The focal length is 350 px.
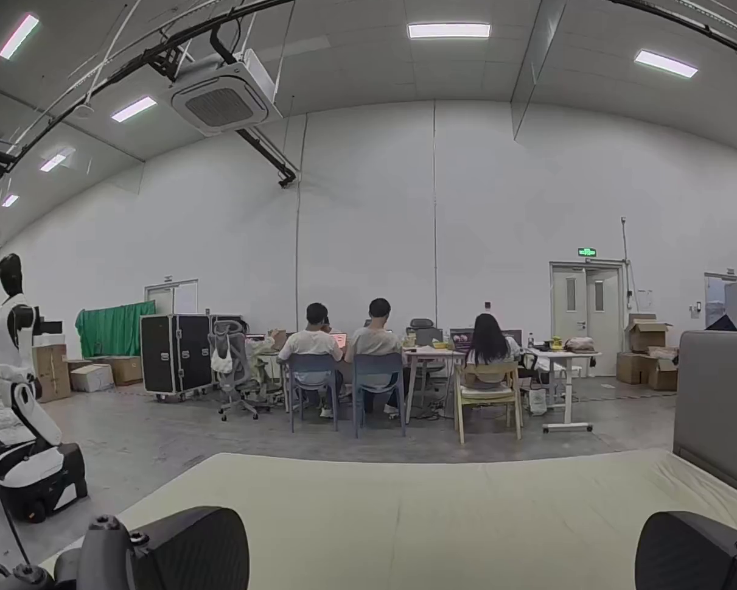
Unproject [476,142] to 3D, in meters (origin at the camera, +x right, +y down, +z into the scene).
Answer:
(1.939, -3.012, 6.132)

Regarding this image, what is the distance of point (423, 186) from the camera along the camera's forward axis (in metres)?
6.26

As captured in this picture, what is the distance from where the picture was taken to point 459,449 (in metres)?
2.59

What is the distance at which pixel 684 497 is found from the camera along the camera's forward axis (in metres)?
0.59

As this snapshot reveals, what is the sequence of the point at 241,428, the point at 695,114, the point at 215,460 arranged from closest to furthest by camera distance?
the point at 215,460, the point at 241,428, the point at 695,114

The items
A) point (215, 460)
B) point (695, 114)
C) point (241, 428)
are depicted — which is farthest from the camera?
point (695, 114)

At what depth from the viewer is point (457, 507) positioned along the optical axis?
858 millimetres

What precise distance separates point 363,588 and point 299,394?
10.862ft

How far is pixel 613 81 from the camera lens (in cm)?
459.0

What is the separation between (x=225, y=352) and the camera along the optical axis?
12.308ft

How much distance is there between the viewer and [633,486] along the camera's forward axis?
752mm

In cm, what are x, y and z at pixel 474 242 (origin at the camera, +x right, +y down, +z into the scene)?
(185.7, -97.2, 597.8)

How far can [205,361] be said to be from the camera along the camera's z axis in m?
5.45

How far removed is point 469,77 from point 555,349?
5312 mm

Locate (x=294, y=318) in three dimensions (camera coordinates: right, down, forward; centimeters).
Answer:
(-142.1, 41.1, 655.8)

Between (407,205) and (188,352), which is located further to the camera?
(407,205)

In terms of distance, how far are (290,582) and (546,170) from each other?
7.01 metres

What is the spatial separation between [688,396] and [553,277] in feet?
17.57

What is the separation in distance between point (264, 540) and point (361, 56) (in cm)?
646.6

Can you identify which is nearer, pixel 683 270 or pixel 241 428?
pixel 241 428

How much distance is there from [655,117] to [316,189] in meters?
7.41

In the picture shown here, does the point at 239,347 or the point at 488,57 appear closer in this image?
the point at 239,347

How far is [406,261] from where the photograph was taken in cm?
619.5
